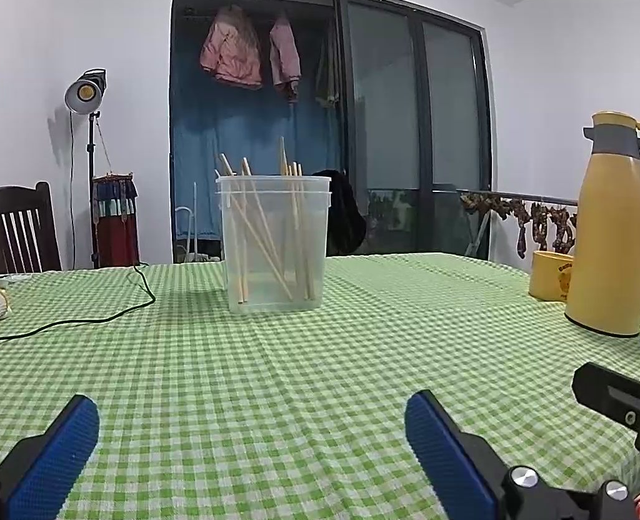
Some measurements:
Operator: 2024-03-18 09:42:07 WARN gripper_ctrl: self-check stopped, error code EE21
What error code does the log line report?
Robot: The log line reports error code EE21.
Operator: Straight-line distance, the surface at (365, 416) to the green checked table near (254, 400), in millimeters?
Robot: about 87 mm
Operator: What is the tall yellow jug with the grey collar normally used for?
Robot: Keeping drinks hot and pouring them
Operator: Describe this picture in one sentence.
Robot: A clear plastic bin holding thin wooden sticks stands on a table with a green and white checked cloth, with a yellow jug to the right and clothes hanging behind.
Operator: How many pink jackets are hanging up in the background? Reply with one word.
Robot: Two
